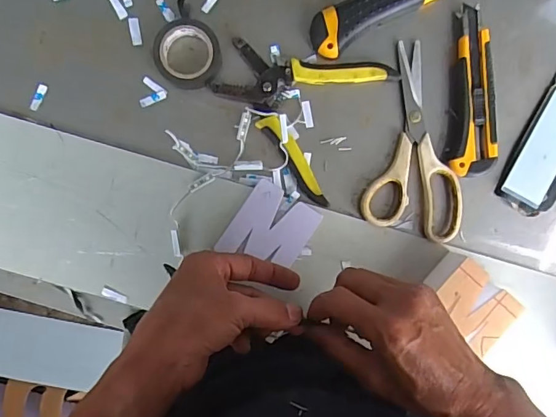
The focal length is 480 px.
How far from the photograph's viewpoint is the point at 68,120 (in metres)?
0.45

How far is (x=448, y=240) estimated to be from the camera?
451 mm

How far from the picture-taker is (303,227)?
45.2cm

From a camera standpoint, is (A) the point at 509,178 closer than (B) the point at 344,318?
No

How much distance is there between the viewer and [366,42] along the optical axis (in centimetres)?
45.2

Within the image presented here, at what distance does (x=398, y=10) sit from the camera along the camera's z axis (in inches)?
17.48

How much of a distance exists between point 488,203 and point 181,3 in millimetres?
352

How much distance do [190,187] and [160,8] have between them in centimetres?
17.1

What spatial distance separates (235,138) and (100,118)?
0.421 ft

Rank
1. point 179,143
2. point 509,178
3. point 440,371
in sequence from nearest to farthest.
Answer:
point 440,371 → point 179,143 → point 509,178

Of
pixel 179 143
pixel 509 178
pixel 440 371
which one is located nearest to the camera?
pixel 440 371

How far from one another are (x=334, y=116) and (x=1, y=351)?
114.3 centimetres

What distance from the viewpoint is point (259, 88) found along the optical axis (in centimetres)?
44.6

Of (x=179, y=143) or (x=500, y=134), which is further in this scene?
(x=500, y=134)

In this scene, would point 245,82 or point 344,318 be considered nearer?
point 344,318

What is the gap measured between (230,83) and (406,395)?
0.30 m

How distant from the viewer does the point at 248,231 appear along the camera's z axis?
45.0 centimetres

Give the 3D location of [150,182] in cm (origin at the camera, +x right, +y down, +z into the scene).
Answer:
(-11.8, -2.4, 44.3)

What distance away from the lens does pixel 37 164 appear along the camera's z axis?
1.445ft

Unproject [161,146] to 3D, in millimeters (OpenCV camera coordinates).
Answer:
(-109, -59, 446)

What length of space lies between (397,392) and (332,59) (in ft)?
0.97

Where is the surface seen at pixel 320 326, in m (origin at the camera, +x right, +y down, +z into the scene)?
(0.033, 0.091, 0.366)

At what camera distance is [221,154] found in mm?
451
